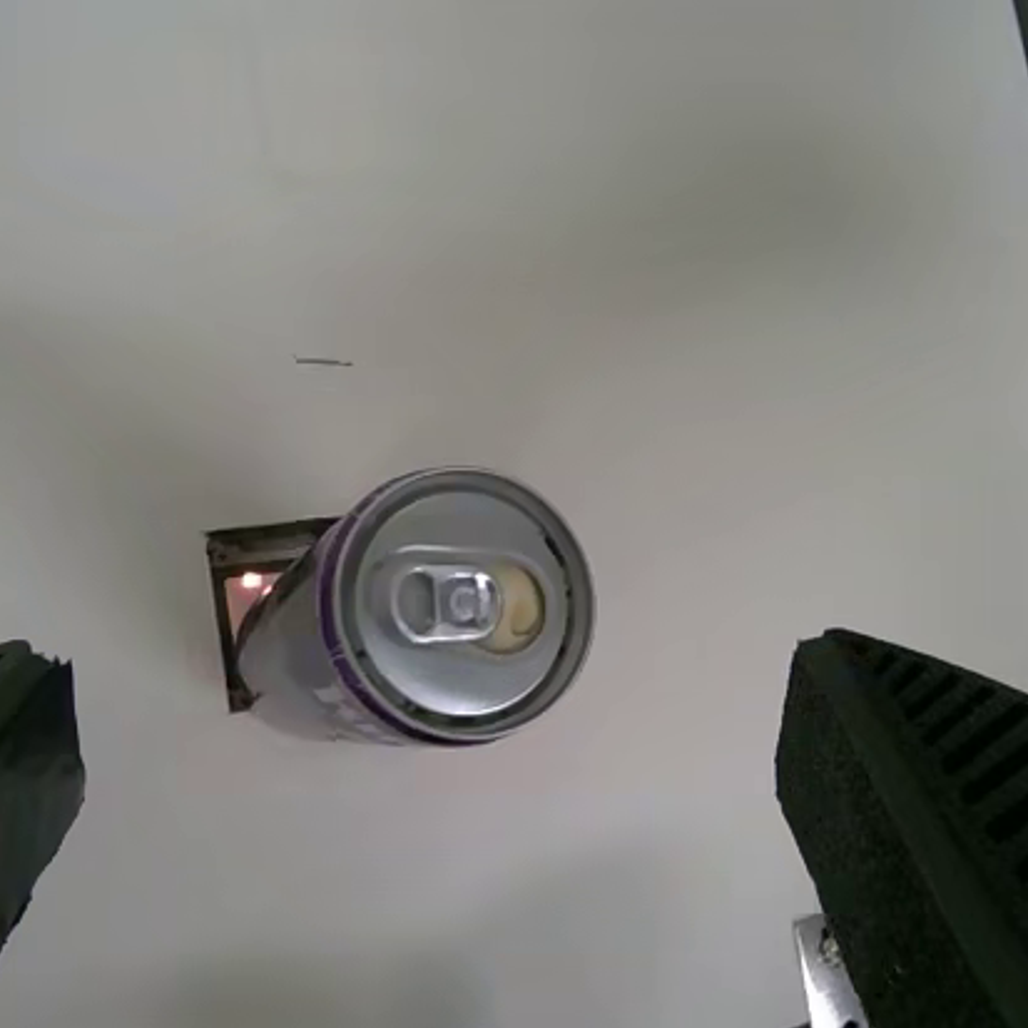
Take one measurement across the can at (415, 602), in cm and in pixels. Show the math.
Real size ≈ 5.3 cm
Edges: (415, 474), (415, 742)
Size in pixels = 742 − 474 = 268 px
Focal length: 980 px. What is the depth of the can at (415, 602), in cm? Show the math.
Depth = focal length × real size ÷ size in pixels = 980 × 5.3 ÷ 268 = 19.4 cm
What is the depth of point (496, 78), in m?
0.399
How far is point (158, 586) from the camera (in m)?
0.320
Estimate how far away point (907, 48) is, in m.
0.495
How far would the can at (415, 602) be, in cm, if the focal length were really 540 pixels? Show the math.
Depth = focal length × real size ÷ size in pixels = 540 × 5.3 ÷ 268 = 10.7 cm
